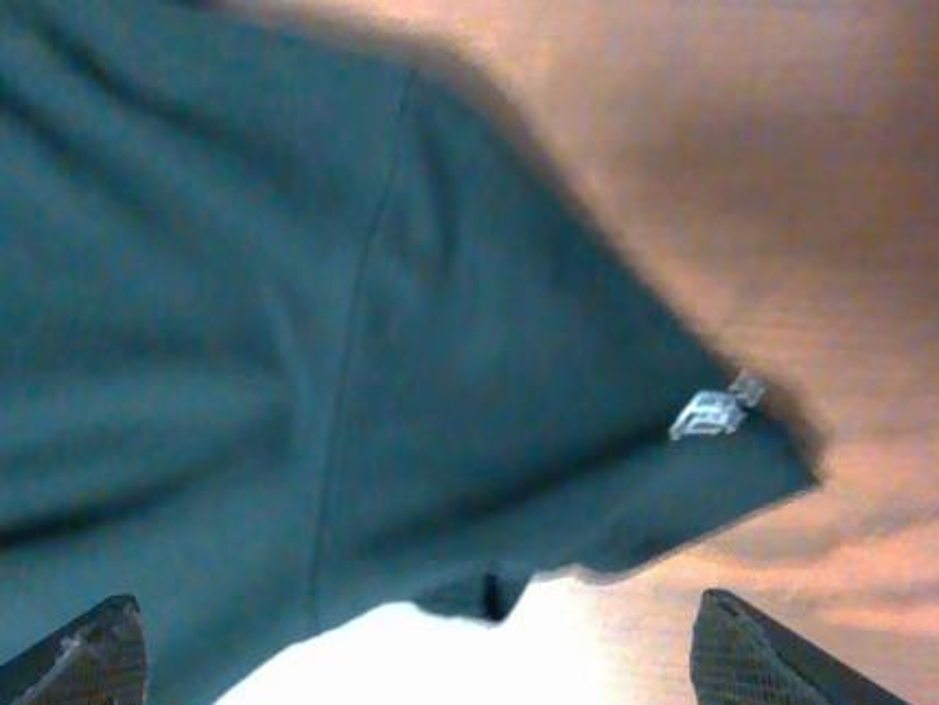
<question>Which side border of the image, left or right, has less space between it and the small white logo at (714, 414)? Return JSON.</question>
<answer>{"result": "right"}</answer>
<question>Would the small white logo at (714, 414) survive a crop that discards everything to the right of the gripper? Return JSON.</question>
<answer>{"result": "no"}</answer>
